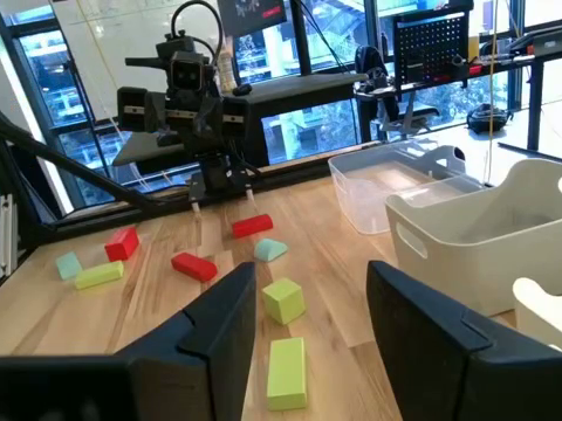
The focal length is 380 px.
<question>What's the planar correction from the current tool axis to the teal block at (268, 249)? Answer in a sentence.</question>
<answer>In gripper coordinates, pointing the fingers straight at the teal block at (268, 249) calls for a shift of 2.6 cm left and 17.0 cm down.</answer>
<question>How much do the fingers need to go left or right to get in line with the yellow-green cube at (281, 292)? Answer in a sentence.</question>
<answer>The lateral shift required before the jaws line up with the yellow-green cube at (281, 292) is 0.9 cm left.</answer>
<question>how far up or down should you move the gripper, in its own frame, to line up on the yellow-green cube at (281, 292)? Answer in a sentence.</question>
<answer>In the eye-in-hand camera, the up/down gap between the gripper's aim and the yellow-green cube at (281, 292) is 15.2 cm down.</answer>
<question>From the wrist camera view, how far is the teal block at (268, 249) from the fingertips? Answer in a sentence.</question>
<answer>The teal block at (268, 249) lies roughly 40.1 cm from the fingertips.</answer>
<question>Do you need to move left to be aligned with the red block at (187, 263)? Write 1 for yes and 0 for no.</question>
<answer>1</answer>
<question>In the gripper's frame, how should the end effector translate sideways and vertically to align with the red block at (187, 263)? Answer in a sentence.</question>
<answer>Aligning the claw with the red block at (187, 263) in the gripper's own frame takes 13.4 cm left and 18.7 cm down.</answer>
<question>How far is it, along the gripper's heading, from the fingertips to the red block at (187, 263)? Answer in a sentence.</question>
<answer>The forward offset of the red block at (187, 263) from the gripper's fingertips along the tool axis is 35.4 cm.</answer>
